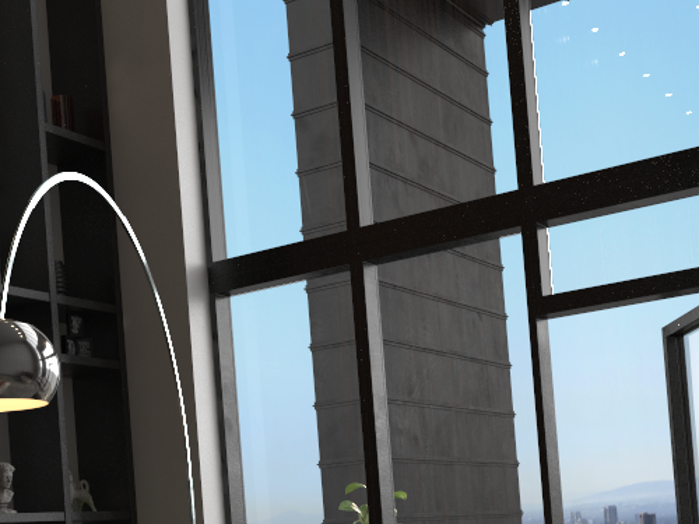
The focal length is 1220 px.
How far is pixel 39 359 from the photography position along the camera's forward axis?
9.99ft

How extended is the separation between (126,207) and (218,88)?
75cm

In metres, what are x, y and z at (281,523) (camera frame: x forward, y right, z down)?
(5.82, -0.33, 1.25)

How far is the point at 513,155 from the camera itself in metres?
5.47

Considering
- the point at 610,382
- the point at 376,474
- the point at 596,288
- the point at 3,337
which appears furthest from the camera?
the point at 610,382

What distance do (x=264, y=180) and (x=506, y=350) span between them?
1.58 m

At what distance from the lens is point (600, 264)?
5.17 metres

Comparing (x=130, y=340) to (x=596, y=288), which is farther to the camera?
(x=130, y=340)

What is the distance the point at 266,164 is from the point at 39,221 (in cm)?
112

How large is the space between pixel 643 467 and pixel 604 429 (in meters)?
1.04

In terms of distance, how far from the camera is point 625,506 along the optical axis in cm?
2247

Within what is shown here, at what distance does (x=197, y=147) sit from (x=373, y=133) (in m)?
0.96

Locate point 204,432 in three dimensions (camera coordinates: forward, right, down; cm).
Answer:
(588, -70, 81)

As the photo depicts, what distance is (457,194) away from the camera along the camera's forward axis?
5581 millimetres

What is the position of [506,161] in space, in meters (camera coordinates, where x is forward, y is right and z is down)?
(5.48, 0.68, -0.42)

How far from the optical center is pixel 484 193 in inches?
217

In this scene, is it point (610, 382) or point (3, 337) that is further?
point (610, 382)

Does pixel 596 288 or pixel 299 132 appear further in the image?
pixel 299 132

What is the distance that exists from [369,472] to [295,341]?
2.64ft

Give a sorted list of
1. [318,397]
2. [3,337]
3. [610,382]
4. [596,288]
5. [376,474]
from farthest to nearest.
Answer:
[610,382] > [318,397] > [376,474] > [596,288] > [3,337]

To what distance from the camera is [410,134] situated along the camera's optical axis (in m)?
5.77

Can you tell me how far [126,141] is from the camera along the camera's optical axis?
634 cm

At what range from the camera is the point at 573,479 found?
75.4 feet
